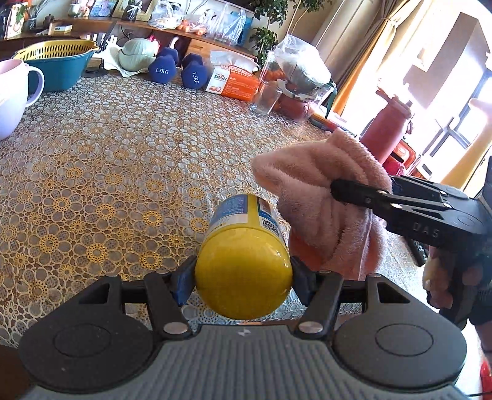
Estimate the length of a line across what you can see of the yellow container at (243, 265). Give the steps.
Actual span ≈ 5.1 cm
Edge pixels: (195, 268), (287, 248)
Span in the image = √((287 − 195)² + (268 − 248)²) = 94 px
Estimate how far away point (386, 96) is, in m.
0.480
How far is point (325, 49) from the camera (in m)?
1.411
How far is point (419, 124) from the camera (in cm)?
186.2
